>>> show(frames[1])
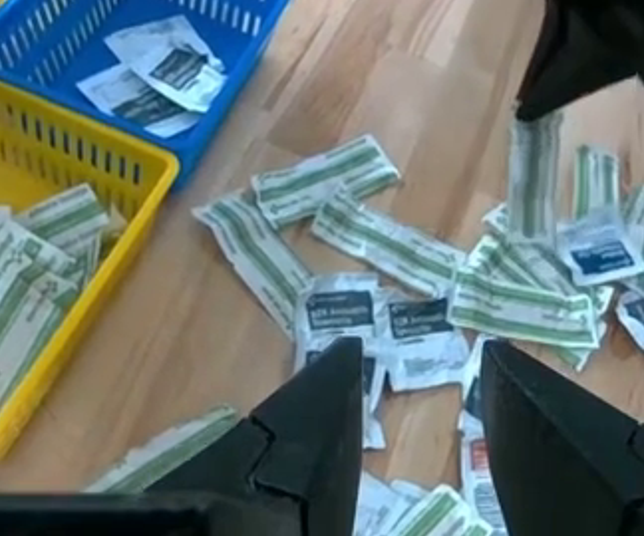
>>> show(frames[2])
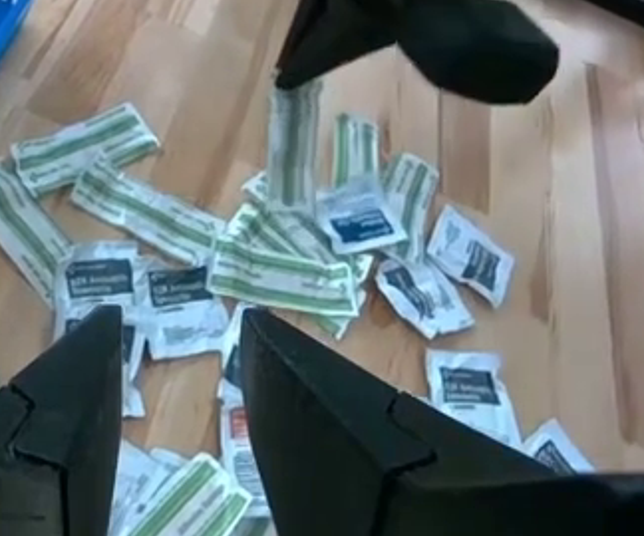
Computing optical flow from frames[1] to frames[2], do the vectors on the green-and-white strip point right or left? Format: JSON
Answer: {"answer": "left"}
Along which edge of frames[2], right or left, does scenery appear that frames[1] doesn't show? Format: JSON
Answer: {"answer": "right"}
